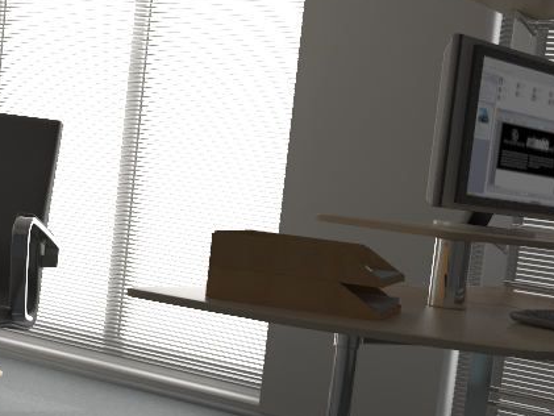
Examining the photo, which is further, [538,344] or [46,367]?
[46,367]

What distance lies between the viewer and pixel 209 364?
16.1 ft

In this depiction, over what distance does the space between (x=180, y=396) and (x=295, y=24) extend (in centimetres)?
161

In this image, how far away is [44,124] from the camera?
349cm

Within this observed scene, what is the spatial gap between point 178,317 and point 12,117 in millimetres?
1729

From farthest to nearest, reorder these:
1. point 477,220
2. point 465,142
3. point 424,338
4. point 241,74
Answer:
point 241,74, point 477,220, point 465,142, point 424,338

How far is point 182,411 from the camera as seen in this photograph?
4661mm

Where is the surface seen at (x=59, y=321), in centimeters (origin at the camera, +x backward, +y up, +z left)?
(-561, -54, 102)

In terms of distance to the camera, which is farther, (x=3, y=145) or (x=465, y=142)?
(x=3, y=145)

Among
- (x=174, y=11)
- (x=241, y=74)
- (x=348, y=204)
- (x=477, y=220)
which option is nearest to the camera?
(x=477, y=220)

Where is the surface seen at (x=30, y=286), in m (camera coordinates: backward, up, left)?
(-3.40, -0.23, 0.69)

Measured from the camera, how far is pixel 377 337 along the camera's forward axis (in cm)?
183

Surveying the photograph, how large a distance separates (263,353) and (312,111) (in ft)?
3.44

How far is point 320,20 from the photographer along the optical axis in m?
4.59

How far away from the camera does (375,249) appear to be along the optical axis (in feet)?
14.4

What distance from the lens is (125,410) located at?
15.0ft

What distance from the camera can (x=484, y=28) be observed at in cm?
417

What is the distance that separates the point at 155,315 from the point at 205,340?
30 cm

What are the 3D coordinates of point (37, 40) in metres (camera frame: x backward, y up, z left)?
(-5.77, 0.78, 1.12)

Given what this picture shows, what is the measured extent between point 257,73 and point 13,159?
5.69 ft

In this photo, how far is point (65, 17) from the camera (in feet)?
18.0

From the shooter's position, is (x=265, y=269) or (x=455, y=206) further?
(x=455, y=206)

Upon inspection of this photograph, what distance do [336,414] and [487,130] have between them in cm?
92
